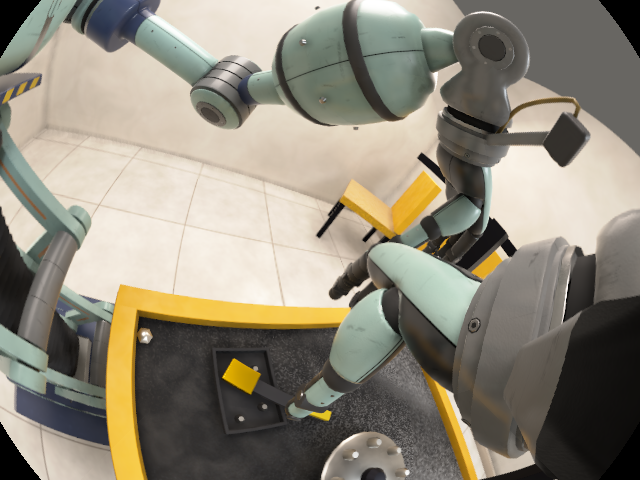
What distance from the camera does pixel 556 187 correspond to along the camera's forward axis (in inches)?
39.63

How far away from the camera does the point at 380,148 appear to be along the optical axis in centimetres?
205.3

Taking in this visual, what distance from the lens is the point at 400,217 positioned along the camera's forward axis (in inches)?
65.47

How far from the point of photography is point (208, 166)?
1.682 metres

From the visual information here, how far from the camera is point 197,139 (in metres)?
1.500

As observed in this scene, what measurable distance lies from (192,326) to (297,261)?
1.195m

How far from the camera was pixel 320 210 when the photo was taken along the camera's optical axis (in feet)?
7.231

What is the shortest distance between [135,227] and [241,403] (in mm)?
1165

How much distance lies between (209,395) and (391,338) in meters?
0.323

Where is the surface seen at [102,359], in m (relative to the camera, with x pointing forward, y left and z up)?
(0.263, 0.476, -0.261)

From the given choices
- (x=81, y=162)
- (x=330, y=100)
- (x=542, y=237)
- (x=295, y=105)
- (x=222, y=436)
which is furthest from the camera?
(x=542, y=237)

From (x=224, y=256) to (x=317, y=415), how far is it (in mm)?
1076

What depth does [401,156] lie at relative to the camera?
2185 mm

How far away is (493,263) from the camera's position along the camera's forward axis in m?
1.055

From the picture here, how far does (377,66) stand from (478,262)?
0.623m

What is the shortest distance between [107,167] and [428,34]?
1870 mm

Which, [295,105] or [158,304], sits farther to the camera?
[158,304]

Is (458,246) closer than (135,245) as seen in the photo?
Yes

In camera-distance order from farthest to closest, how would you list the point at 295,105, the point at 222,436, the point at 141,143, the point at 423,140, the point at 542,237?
the point at 423,140, the point at 141,143, the point at 542,237, the point at 222,436, the point at 295,105

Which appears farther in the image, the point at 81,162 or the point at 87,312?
the point at 81,162

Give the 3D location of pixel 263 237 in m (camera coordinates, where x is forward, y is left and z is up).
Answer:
(1.481, 0.386, 0.017)

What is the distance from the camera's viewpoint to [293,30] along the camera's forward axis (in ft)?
0.408

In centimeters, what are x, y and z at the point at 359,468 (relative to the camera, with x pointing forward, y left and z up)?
(22.3, -6.6, -38.0)
